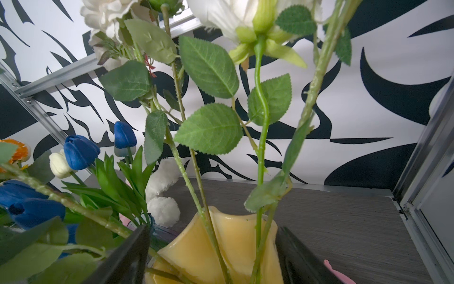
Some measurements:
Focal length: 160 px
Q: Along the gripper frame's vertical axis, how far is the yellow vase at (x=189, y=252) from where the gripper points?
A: down 0.088m
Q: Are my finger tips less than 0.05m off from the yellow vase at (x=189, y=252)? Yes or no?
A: no
